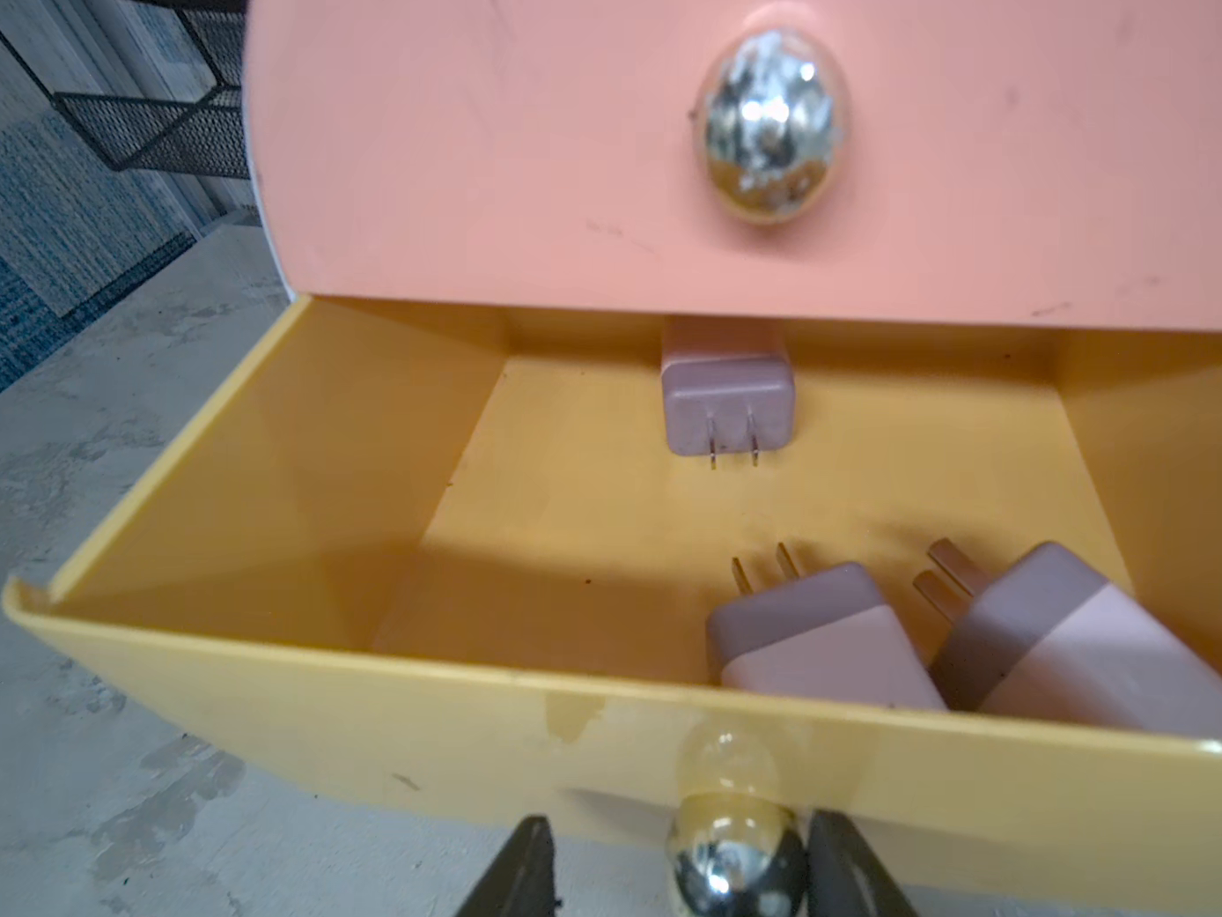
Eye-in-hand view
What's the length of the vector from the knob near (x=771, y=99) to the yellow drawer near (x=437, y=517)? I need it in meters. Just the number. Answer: 0.156
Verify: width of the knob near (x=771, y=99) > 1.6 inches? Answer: no
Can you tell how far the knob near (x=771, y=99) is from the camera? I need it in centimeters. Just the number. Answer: 8.0
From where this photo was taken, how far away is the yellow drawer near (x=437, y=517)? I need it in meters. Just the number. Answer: 0.194
